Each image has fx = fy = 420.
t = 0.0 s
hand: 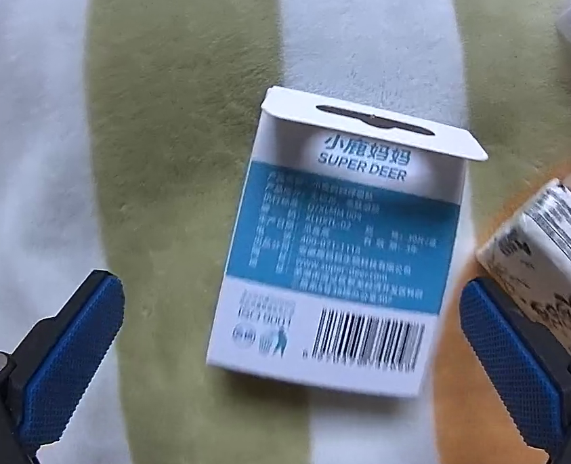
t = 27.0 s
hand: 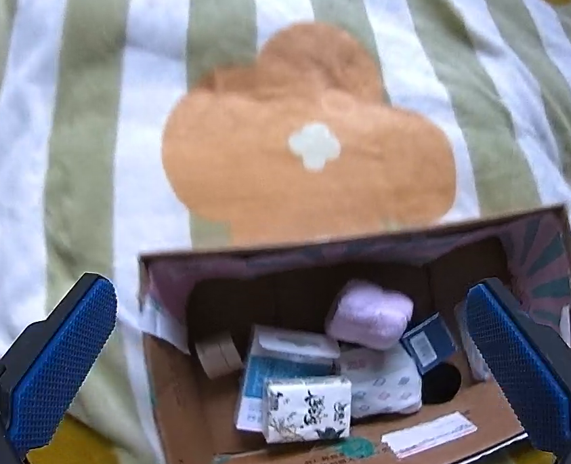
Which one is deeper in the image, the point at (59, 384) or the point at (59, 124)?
point at (59, 124)
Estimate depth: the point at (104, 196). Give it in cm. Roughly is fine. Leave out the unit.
35
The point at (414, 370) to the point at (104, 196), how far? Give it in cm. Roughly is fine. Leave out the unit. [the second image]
30
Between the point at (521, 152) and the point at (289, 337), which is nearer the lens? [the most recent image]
point at (289, 337)
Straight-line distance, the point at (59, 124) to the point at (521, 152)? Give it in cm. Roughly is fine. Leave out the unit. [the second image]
45
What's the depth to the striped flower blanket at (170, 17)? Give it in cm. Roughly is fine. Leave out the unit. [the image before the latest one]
13
